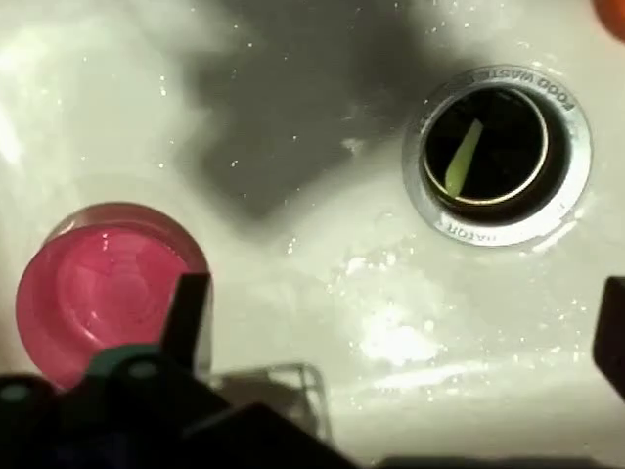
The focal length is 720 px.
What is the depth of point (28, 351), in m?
0.450
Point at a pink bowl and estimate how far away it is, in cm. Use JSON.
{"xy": [104, 286], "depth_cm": 48.2}
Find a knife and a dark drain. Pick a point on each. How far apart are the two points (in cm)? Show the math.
Knife: at (464, 157), depth ~ 45.2 cm
Dark drain: at (577, 155), depth ~ 44.1 cm
Offset across the image ~ 6.6 cm
Depth offset = 45.2 - 44.1 = 1.1 cm
Total distance = sqrt(offset across the image**2 + depth offset**2) = sqrt(6.6**2 + 1.1**2) = 6.7 cm
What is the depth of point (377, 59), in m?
0.432
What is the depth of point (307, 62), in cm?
43.5
